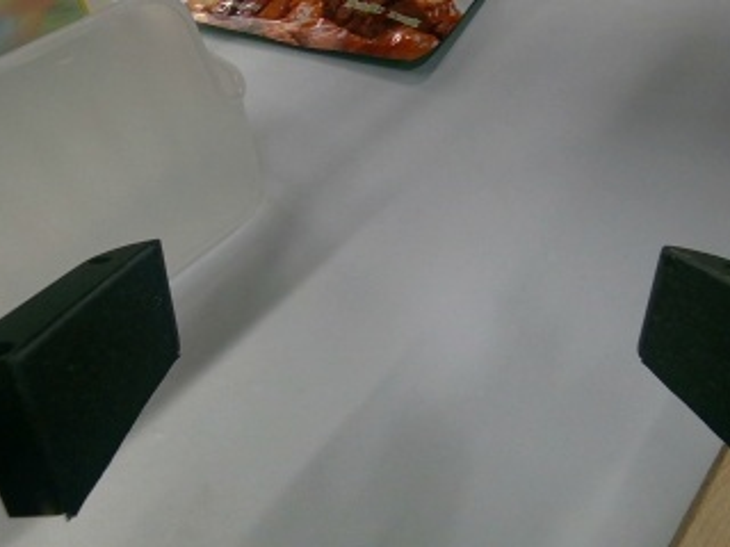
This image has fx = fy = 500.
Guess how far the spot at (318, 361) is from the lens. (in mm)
159 millimetres.

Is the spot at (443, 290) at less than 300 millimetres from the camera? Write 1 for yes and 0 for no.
1

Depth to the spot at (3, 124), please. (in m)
0.109 metres.

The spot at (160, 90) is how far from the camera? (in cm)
13.3 centimetres.

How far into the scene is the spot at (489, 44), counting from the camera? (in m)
0.251 metres.

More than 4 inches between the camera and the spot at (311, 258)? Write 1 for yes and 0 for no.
1

